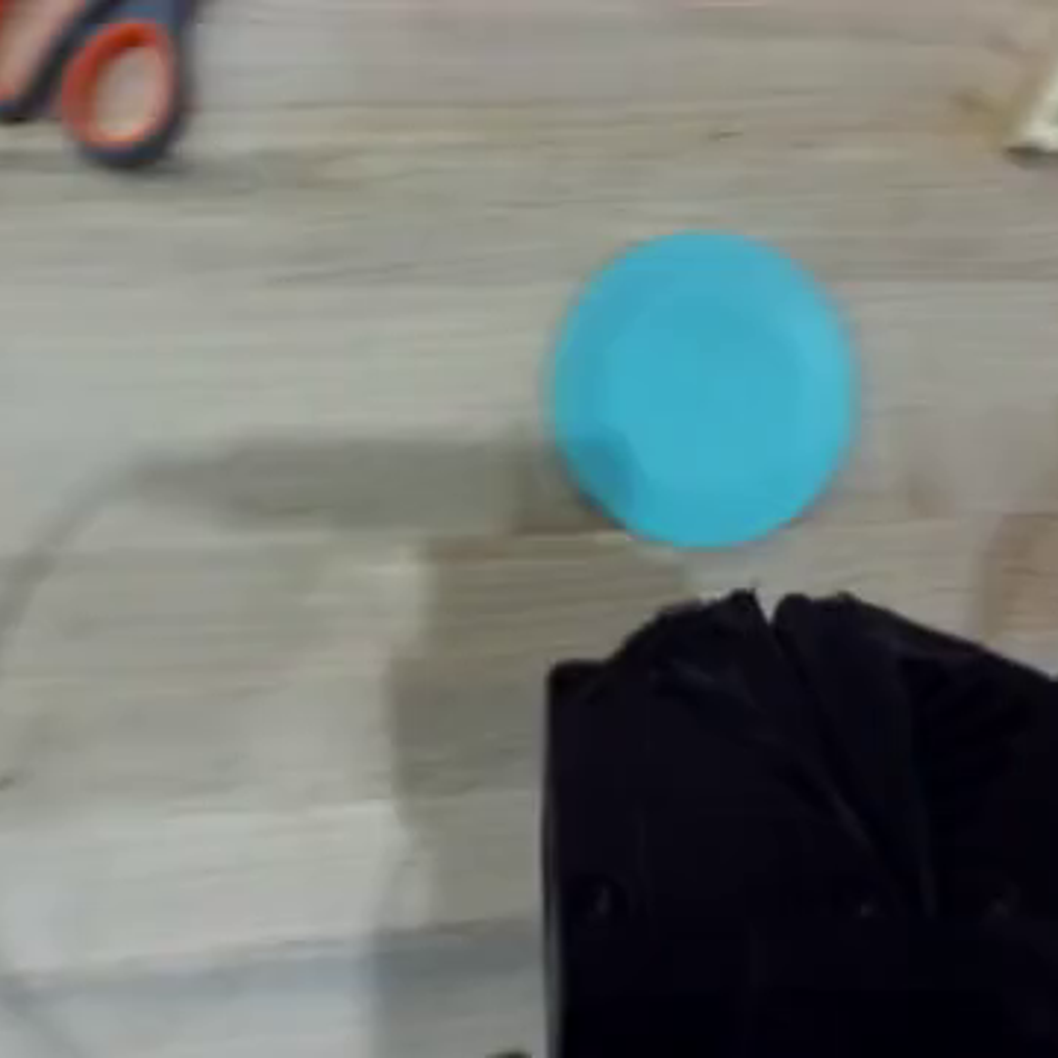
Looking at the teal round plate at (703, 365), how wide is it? 4.5 in.
